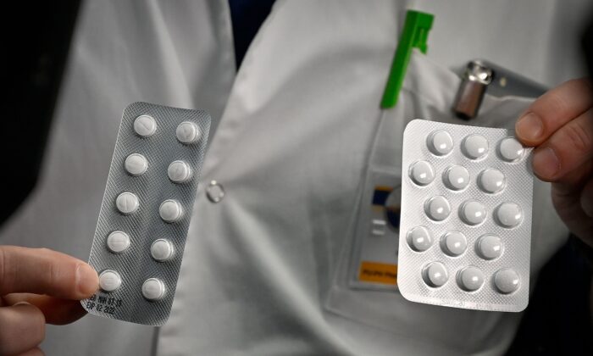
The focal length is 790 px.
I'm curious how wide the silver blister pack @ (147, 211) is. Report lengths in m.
0.038 m
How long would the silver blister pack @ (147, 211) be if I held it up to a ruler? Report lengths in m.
0.094 m
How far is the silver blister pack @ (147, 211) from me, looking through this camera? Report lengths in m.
0.343 m
